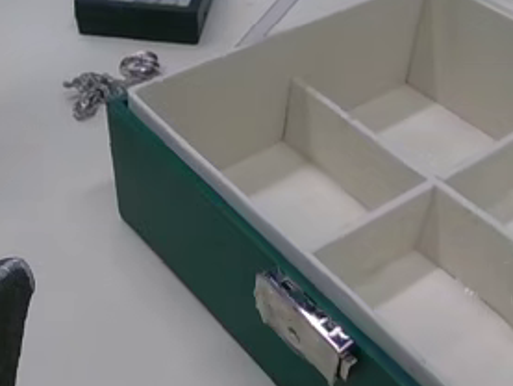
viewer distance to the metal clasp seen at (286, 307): 200 millimeters
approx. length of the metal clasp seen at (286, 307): 36 millimeters
